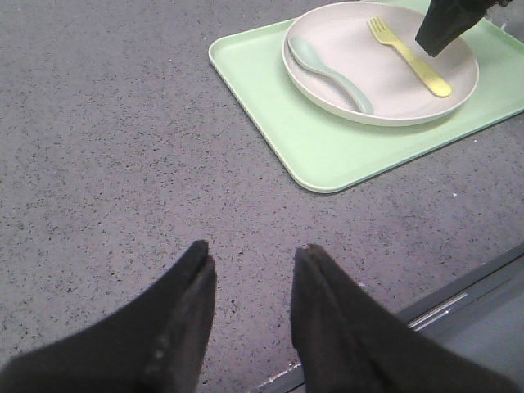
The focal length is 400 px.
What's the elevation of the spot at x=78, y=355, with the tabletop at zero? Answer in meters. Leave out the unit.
0.238

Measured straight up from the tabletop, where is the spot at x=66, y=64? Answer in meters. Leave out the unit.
0.000

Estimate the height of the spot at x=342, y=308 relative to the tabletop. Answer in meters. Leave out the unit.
0.223

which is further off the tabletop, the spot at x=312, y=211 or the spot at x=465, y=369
spot at x=465, y=369

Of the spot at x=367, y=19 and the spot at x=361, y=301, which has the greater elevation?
spot at x=361, y=301

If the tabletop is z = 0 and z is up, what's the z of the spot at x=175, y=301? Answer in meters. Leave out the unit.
0.225

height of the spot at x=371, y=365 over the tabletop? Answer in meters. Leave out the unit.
0.234

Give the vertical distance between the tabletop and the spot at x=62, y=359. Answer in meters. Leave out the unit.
0.239

